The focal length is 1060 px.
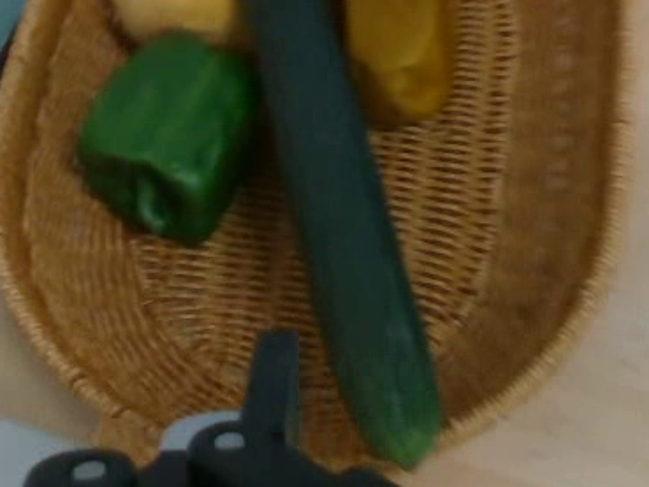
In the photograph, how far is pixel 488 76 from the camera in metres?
0.528

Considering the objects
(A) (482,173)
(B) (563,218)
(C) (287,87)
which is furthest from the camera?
(A) (482,173)

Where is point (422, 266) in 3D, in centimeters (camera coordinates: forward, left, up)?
(49.0, -4.6, -1.1)

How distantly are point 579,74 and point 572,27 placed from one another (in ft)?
0.098

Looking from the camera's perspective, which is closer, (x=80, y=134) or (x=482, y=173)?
(x=80, y=134)

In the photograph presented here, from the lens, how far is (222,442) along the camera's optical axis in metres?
0.137

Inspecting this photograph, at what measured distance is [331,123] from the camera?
412mm

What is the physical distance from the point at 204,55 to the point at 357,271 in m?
0.149

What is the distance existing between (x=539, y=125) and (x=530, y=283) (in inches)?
3.44

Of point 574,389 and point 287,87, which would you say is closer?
point 287,87

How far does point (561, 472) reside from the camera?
458 millimetres

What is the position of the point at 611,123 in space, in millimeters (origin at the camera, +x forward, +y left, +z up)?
(446, -121, 51)

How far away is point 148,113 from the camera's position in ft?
1.494

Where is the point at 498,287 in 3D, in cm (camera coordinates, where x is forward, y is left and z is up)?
(48.0, -7.9, -2.0)

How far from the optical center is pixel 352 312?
1.220 feet

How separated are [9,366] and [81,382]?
9.6cm

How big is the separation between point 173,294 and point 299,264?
2.33 inches

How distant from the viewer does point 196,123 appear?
0.456m

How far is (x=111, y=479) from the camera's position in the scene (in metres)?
0.128

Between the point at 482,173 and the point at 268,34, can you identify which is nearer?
the point at 268,34

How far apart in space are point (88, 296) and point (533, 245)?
0.201 metres

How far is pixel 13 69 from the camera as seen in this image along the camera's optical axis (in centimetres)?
45.8

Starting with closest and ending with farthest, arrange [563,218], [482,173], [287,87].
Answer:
[287,87] < [563,218] < [482,173]
